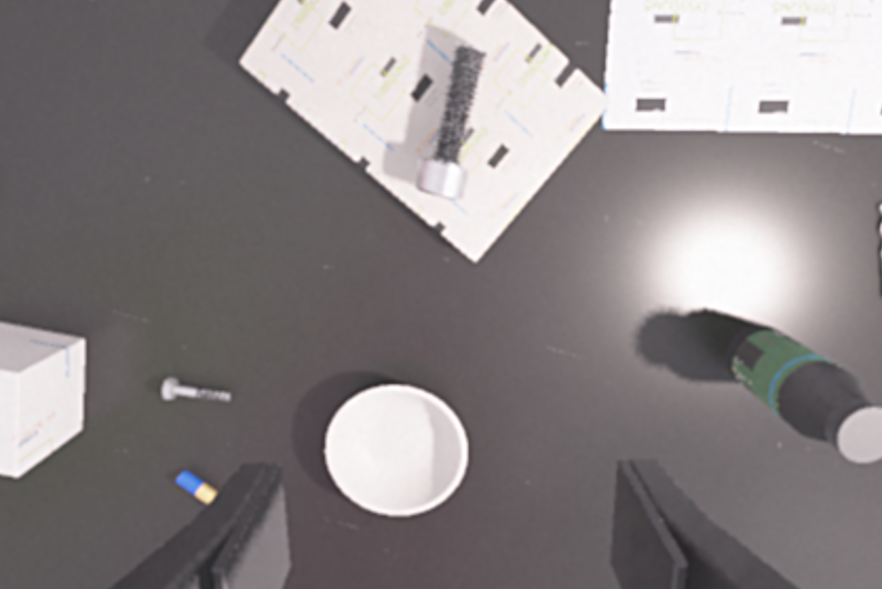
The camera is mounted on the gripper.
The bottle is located 0.307 m from the end effector's fingertips.
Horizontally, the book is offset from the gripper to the left.
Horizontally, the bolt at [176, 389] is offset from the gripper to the left.
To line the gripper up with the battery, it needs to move 0.184 m left.
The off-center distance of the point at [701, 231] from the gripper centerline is 0.167 m right.
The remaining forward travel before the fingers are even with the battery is 0.335 m.
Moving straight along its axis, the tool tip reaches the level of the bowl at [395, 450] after 0.337 m.
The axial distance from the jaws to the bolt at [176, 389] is 0.334 m.
